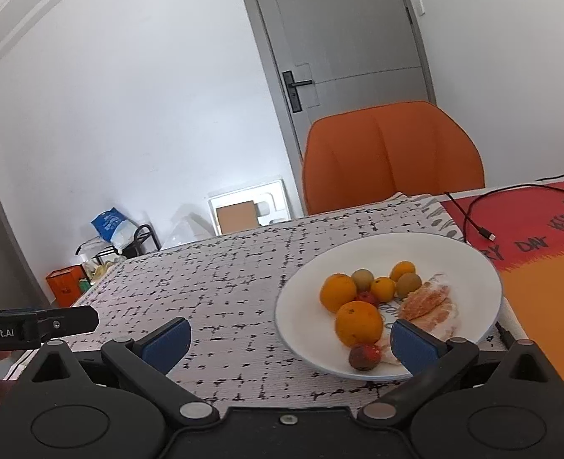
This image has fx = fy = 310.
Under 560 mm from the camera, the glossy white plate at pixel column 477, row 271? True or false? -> True
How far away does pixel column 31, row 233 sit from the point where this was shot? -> 2073 mm
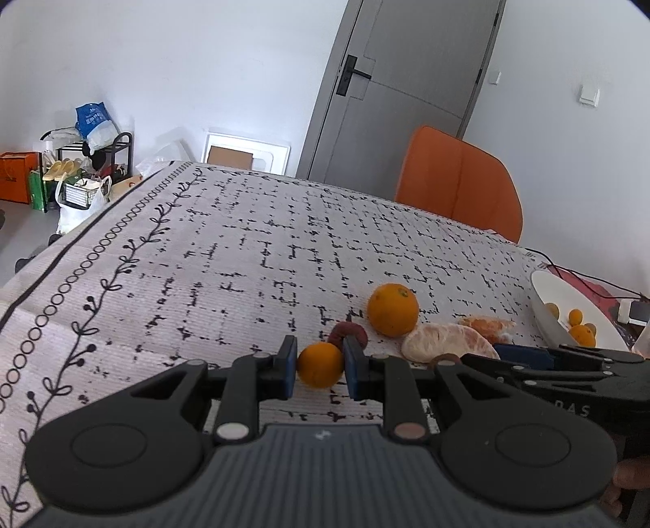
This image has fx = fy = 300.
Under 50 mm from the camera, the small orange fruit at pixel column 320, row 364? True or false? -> False
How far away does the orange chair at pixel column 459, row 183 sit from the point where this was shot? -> 762 mm
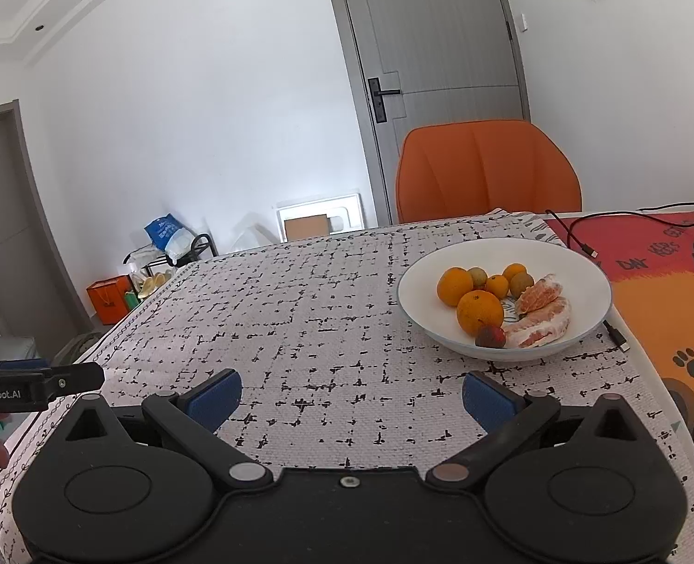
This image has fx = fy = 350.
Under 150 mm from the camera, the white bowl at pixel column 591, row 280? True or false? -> False
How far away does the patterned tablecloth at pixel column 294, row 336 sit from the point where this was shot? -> 353 mm
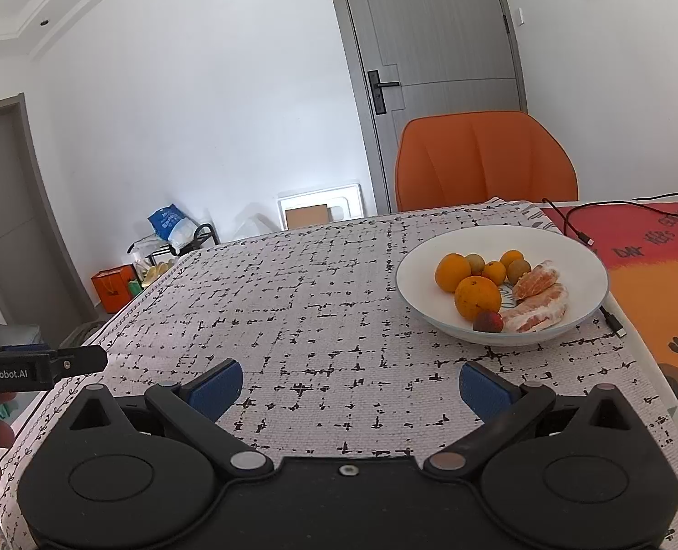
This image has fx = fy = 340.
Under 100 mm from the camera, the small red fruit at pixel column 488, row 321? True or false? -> False
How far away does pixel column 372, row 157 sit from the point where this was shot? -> 1654 mm
